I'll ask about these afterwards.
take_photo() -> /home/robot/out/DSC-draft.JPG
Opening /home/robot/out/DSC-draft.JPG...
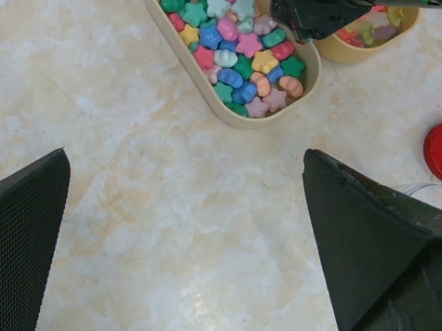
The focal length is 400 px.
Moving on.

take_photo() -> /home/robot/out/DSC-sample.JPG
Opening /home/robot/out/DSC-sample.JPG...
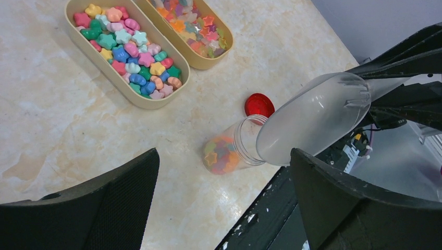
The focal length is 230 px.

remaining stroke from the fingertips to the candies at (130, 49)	0.215 m
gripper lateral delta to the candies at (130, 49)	0.138 m left
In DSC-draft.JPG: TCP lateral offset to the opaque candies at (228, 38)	0.038 m right
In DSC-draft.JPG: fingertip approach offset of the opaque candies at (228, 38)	0.205 m
